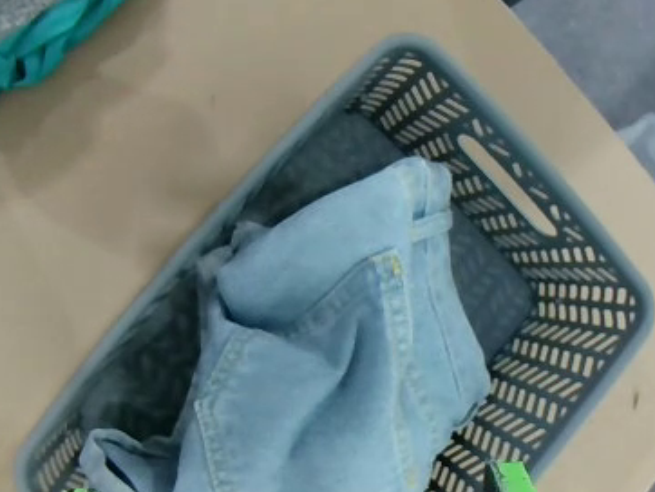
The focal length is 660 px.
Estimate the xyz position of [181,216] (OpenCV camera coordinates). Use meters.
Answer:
(-0.093, -0.020, 0.414)

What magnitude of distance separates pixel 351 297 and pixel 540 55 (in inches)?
10.70

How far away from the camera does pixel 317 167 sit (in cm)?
42.8

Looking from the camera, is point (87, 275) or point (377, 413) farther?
point (87, 275)

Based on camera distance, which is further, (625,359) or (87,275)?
(87,275)

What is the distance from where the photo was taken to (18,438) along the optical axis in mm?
390

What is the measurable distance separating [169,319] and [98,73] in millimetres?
166

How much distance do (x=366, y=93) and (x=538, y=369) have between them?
204 mm

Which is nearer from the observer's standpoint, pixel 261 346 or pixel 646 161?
pixel 261 346

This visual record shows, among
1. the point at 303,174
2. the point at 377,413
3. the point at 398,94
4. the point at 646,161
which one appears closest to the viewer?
the point at 377,413

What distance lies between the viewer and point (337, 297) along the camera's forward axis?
12.52 inches

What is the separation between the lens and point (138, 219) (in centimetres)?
40.9

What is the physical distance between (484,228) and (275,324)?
18.0 cm

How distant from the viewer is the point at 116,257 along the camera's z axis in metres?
0.41

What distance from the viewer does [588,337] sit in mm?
374

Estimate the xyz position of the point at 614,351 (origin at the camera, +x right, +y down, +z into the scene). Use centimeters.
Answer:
(16.1, 5.8, 34.2)

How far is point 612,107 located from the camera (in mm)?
1428

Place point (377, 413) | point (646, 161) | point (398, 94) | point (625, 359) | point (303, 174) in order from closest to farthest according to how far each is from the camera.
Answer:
point (377, 413) → point (625, 359) → point (398, 94) → point (303, 174) → point (646, 161)

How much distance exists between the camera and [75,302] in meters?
0.40

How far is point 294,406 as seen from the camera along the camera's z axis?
0.988ft

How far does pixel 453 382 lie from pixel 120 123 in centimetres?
26.3

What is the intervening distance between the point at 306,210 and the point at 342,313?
53 mm

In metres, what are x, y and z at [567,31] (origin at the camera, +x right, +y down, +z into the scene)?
(0.535, -0.510, 1.396)
